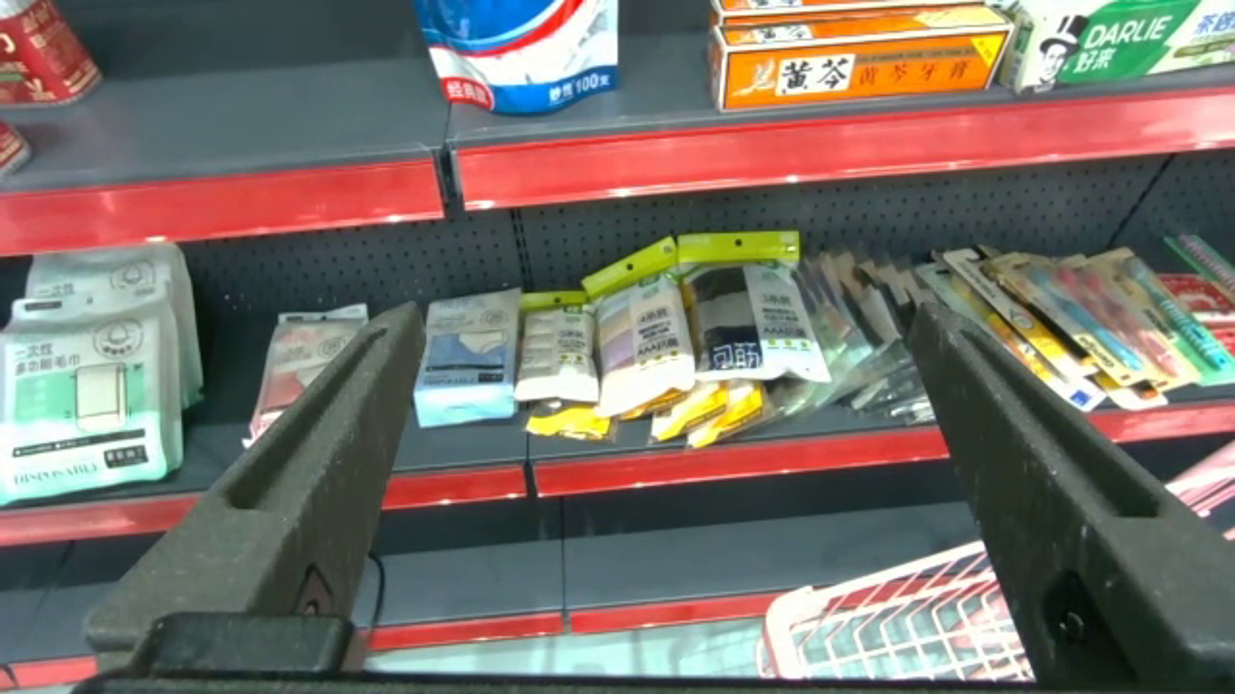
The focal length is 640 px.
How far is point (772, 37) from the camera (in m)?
0.386
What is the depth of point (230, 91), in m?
0.476
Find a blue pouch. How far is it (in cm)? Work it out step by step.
Position in the image: (523, 43)
Endpoints: (431, 56), (616, 56)
Size in pixels = 616 − 431 = 185 px
Physical size ≈ 12.2 cm
Depth = focal length × physical size / size in pixels = 640 × 12.2 / 185 = 42.2 cm
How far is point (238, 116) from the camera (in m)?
0.448
